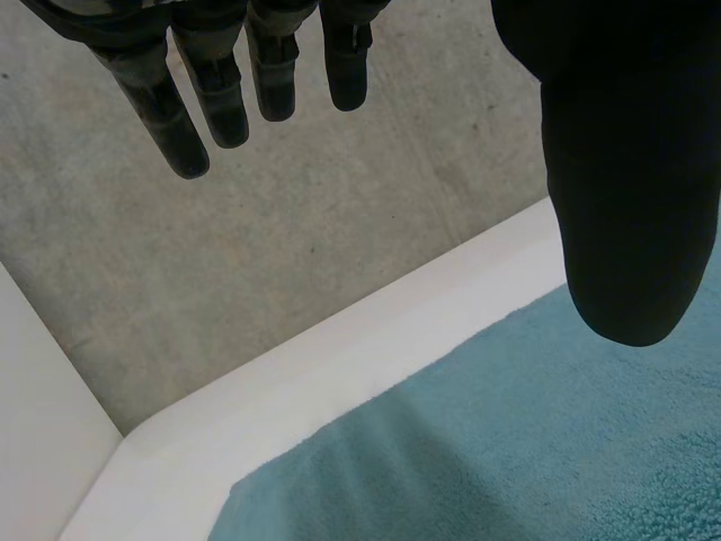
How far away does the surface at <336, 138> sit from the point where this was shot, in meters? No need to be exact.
The camera is 0.63 meters from the surface at <336, 138>.
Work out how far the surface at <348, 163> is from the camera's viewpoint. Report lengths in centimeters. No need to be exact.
Close to 64 centimeters.
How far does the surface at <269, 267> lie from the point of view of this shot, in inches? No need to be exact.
That's 25 inches.
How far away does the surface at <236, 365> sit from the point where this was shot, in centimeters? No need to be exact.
It's roughly 64 centimeters from the lens.
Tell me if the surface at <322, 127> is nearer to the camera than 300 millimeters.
no
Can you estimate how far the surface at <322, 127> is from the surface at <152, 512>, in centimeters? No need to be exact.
About 50 centimeters, straight-line.
